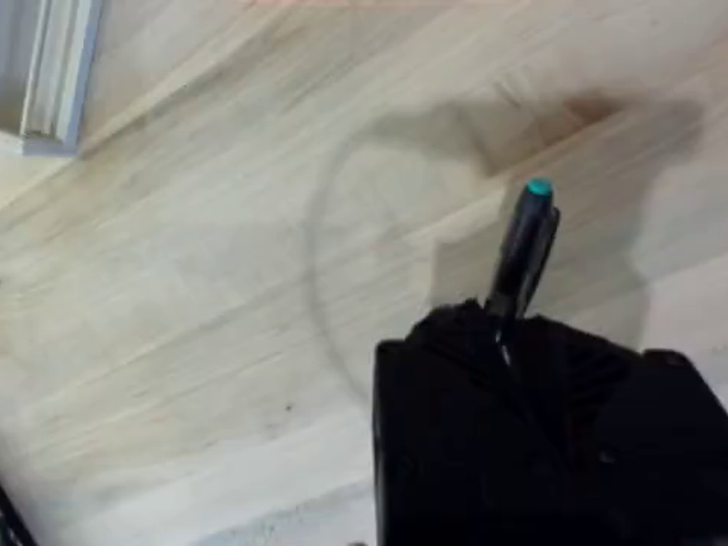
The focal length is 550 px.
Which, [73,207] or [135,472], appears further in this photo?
[135,472]

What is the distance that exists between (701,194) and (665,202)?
17 mm

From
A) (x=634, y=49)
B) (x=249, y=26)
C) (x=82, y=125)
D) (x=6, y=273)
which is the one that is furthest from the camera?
(x=6, y=273)

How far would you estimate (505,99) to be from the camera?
299mm

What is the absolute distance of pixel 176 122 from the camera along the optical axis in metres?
0.348

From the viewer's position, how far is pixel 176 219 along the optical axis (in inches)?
14.14

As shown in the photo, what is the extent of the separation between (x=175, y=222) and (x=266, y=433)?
152mm

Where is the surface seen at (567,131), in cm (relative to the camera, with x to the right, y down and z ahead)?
(10.8, -7.5, 29.4)

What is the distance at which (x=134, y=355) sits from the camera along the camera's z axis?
0.385 metres

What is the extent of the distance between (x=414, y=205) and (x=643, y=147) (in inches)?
4.85

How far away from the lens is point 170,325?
37.4 cm

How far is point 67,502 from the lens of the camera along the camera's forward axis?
42.2 cm

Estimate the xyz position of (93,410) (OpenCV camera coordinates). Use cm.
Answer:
(-19.7, 10.0, 40.2)

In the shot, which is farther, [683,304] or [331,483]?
[331,483]

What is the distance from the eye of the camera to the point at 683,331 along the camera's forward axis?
0.975ft

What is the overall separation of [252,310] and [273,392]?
0.056m

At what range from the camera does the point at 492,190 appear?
309 millimetres

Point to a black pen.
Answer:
(524, 243)
